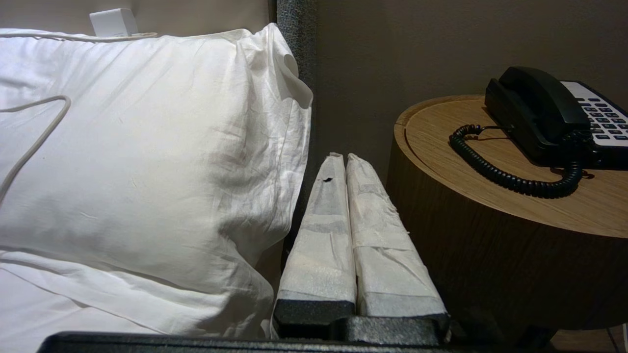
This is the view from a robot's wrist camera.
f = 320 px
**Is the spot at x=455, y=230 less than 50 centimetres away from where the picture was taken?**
Yes.

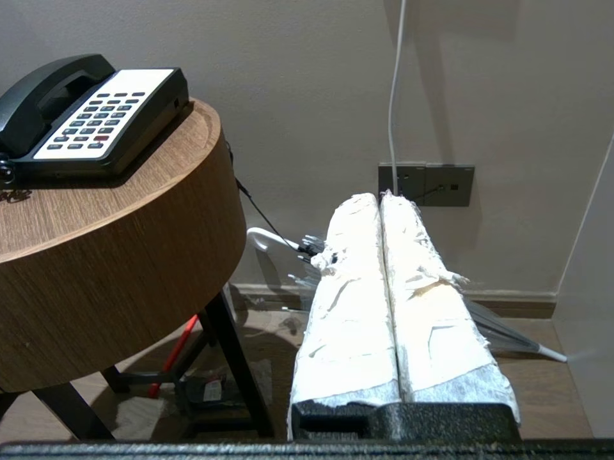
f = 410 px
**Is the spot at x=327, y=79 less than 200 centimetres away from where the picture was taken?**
Yes.

